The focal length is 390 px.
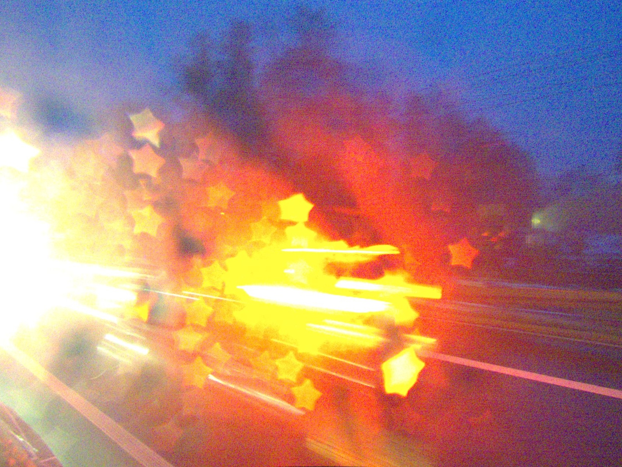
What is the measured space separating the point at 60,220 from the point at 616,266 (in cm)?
9809

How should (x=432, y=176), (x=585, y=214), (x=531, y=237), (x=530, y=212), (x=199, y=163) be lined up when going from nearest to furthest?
(x=432, y=176)
(x=199, y=163)
(x=531, y=237)
(x=530, y=212)
(x=585, y=214)

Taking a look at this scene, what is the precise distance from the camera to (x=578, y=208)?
64.2 metres

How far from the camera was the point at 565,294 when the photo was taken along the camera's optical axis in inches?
249

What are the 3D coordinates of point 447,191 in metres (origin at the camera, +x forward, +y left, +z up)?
(22.02, -7.85, 2.33)

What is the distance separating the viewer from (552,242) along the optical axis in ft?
219

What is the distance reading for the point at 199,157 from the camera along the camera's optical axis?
38.9 metres

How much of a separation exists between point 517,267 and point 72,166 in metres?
86.0

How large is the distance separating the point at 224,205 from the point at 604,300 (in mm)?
36778

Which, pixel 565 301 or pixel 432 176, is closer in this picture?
pixel 565 301

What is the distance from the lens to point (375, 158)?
87.3 feet

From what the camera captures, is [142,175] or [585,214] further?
[585,214]

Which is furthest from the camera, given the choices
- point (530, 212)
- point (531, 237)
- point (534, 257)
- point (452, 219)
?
point (534, 257)

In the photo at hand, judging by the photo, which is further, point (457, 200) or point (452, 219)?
point (452, 219)

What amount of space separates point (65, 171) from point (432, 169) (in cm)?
8108

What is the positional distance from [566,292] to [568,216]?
7236cm

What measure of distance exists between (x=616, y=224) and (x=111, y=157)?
82.8 meters

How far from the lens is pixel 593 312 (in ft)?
20.1

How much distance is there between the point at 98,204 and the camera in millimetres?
52625

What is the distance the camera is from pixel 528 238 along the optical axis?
50.9 metres

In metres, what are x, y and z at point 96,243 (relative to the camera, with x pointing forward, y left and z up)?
(55.03, 29.76, -1.37)

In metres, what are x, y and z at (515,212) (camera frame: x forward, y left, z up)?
(47.69, -25.63, 2.54)

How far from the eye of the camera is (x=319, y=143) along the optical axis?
222 cm
